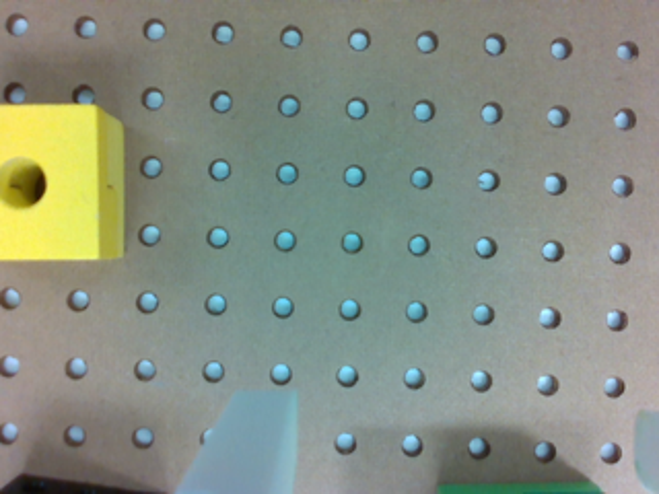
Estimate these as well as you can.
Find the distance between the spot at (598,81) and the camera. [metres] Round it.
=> 0.24
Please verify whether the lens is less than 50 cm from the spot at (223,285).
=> Yes
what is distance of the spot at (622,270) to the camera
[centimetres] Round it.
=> 6
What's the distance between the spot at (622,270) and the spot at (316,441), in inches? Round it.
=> 8
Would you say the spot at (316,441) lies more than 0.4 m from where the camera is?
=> No
